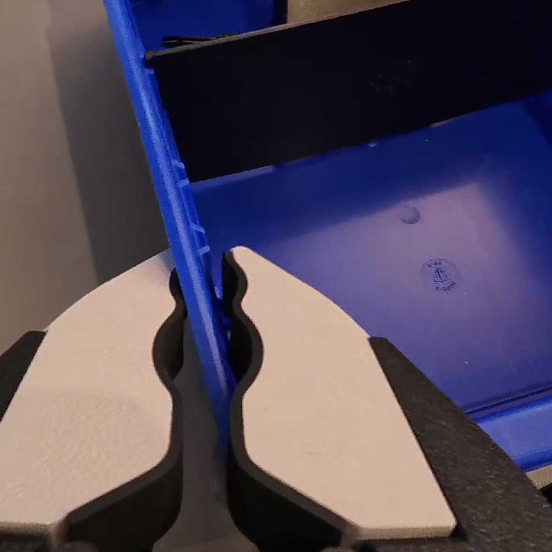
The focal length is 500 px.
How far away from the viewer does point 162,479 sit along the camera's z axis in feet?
0.221

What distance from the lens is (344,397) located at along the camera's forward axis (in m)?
0.084

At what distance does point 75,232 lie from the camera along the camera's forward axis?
223mm

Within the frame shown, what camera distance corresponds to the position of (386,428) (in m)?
0.080

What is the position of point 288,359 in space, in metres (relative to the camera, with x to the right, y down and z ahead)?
(0.002, 0.015, 0.091)

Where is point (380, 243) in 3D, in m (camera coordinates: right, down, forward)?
(0.044, -0.014, 0.227)

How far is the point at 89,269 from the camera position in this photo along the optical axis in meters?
0.216

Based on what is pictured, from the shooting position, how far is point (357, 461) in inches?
2.89

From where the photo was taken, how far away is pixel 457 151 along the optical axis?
25.1 cm

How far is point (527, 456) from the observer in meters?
0.142

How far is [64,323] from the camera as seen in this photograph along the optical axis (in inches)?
3.67

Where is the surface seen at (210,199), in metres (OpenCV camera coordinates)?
(-0.031, -0.035, 0.229)
